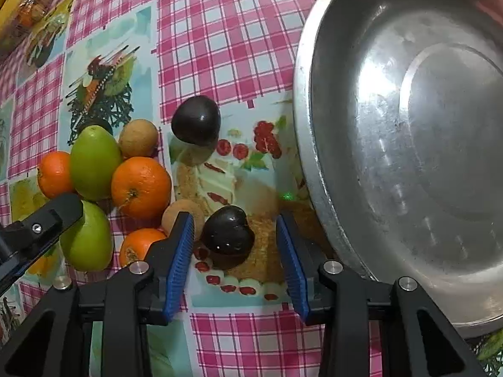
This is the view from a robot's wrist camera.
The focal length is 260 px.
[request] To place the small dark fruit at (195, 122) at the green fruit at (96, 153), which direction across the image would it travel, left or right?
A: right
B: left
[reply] B
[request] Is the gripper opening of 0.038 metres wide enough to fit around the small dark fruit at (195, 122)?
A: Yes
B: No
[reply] A
